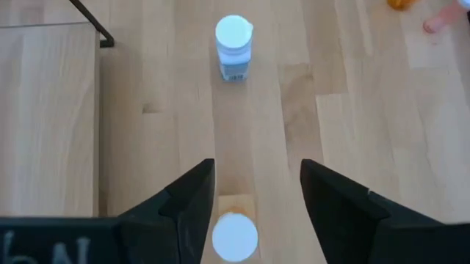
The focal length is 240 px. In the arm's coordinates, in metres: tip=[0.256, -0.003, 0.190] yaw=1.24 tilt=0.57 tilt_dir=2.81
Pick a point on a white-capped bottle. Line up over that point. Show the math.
White-capped bottle: at (233, 28)
Where the gripper would land: (243, 179)
Gap right in the picture: about -0.013 m
Gap up in the picture: about 0.155 m
Picture right, in the arm's axes = (cos(yaw), sin(yaw)) = (cos(1.24), sin(1.24)) = (0.325, 0.946)
Picture up, in the arm's axes = (-sin(yaw), cos(yaw)) = (-0.946, 0.325)
Move = gap right * picture right + gap up * picture up = -0.013 * (0.325, 0.946) + 0.155 * (-0.946, 0.325) = (-0.151, 0.038) m
Target = tip + move = (0.256, -0.003) + (-0.151, 0.038) = (0.105, 0.035) m
Length of the move = sqrt((-0.151)^2 + 0.038^2) = 0.156 m
Lined up already (within 0.02 m)? 0.156 >= 0.02, so no
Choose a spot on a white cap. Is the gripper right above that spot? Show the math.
White cap: at (236, 232)
Where the gripper would land: (243, 179)
Gap right in the picture: about -0.010 m
Gap up in the picture: about -0.052 m
Picture right, in the arm's axes = (cos(yaw), sin(yaw)) = (cos(1.24), sin(1.24)) = (0.325, 0.946)
Picture up, in the arm's axes = (-sin(yaw), cos(yaw)) = (-0.946, 0.325)
Move = gap right * picture right + gap up * picture up = -0.010 * (0.325, 0.946) + (-0.052) * (-0.946, 0.325) = (0.046, -0.026) m
Target = tip + move = (0.256, -0.003) + (0.046, -0.026) = (0.302, -0.029) m
Length of the move = sqrt(0.046^2 + (-0.026)^2) = 0.053 m
Lined up (within 0.02 m)? 0.053 >= 0.02, so no
